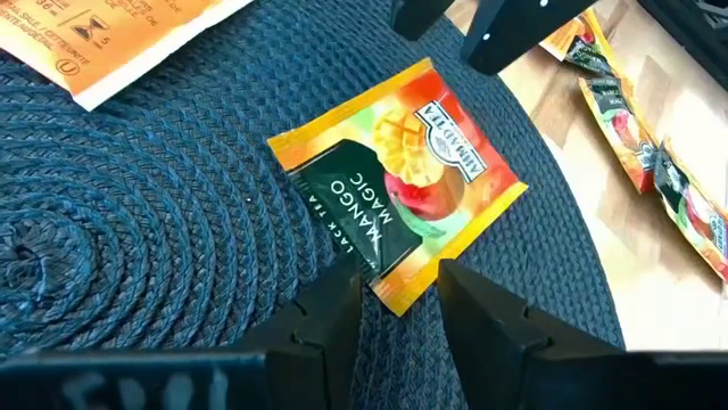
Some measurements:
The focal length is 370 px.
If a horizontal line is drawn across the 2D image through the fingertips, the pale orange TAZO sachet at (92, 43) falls above it.
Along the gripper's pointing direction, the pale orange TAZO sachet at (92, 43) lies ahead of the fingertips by 0.01 m.
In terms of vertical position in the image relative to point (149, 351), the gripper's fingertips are further up.
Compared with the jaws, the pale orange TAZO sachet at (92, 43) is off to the left.
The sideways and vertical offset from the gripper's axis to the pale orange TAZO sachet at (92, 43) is 0.08 m to the left and 0.06 m up.
